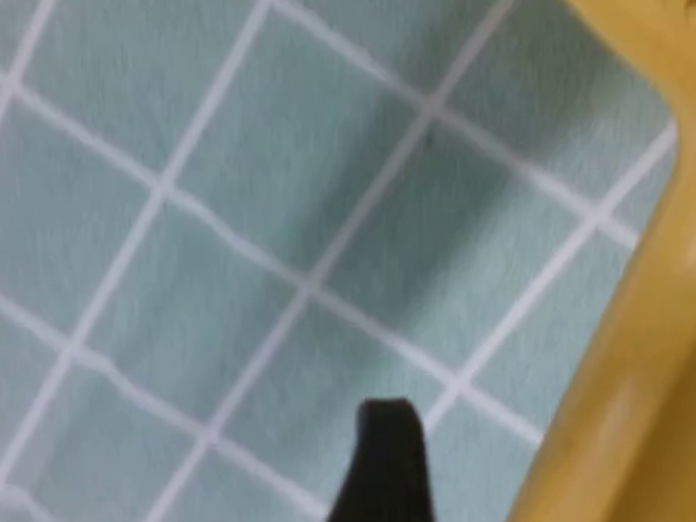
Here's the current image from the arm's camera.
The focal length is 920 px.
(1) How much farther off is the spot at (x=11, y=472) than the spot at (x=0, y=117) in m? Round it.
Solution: 0.04 m
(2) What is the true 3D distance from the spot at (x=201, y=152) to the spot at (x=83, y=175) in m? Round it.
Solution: 0.03 m
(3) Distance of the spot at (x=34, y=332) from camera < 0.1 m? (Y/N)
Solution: N
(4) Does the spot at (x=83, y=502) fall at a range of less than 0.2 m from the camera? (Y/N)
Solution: N
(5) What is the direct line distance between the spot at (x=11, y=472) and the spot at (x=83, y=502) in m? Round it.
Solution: 0.02 m
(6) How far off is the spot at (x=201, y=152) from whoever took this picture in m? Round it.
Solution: 0.23 m
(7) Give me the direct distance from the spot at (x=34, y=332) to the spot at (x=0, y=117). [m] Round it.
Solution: 0.06 m
